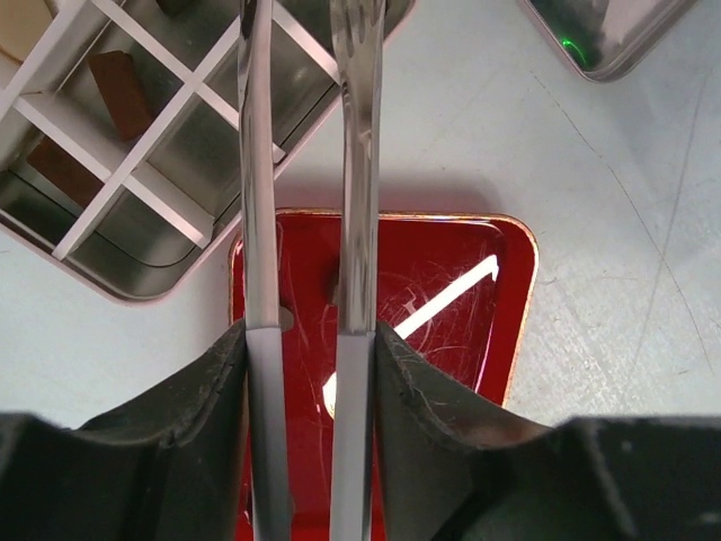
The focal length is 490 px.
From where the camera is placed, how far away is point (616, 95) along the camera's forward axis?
27.2cm

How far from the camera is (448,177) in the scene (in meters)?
0.268

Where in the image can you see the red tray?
(447, 293)

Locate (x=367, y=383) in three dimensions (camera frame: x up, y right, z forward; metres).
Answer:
(-0.028, 0.002, 0.121)

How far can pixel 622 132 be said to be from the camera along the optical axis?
28.1 centimetres

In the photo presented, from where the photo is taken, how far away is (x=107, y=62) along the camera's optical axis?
19.1 cm

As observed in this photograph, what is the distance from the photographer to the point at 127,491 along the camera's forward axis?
0.162 feet

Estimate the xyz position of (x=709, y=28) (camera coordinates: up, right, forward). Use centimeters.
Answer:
(12.8, 18.3, 27.1)

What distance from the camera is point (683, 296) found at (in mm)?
333

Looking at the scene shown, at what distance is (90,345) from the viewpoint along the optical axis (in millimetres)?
257

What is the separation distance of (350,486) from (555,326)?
0.237m

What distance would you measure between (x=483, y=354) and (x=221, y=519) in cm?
24.8

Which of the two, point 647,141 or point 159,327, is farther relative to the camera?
point 647,141

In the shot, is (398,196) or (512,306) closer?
(398,196)

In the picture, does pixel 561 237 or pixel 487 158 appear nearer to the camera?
pixel 487 158

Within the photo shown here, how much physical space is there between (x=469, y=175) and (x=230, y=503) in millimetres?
220

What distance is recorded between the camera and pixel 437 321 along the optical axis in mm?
296

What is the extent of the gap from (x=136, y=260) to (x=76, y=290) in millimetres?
39
